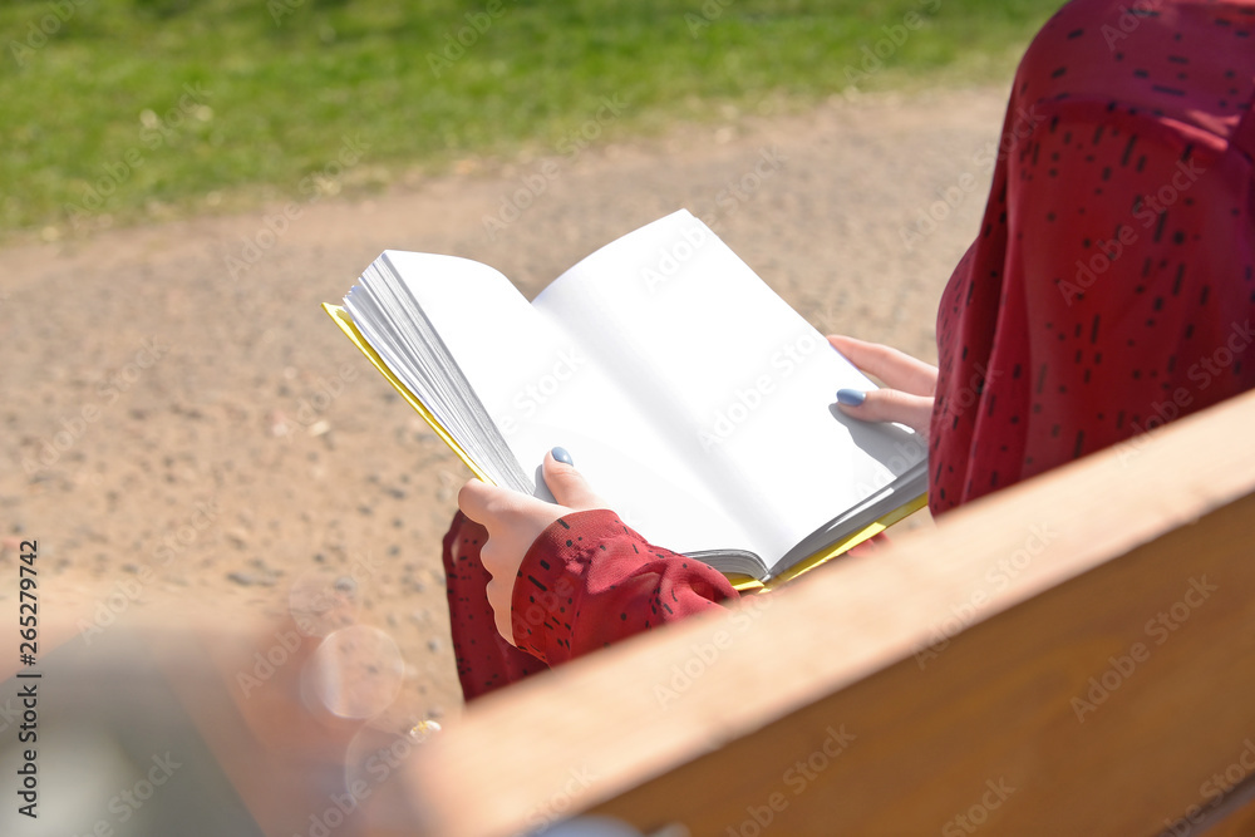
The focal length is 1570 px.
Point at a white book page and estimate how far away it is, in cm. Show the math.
Pixel: (729, 377)
Opposite edges: (598, 252), (857, 501)
Apparent size = √((857 - 598)² + (501 - 252)²) = 359 px
Physical size ≈ 16.3 cm
Depth = focal length · physical size / apparent size = 1570 · 16.3 / 359 = 71.3 cm
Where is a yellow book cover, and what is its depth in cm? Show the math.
Pixel: (645, 397)
Opposite edges: (354, 286), (921, 497)
Apparent size = √((921 - 354)² + (497 - 286)²) = 605 px
Physical size ≈ 26.5 cm
Depth = focal length · physical size / apparent size = 1570 · 26.5 / 605 = 68.8 cm
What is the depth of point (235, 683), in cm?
37.7
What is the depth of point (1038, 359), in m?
0.498
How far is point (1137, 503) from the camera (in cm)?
40.3
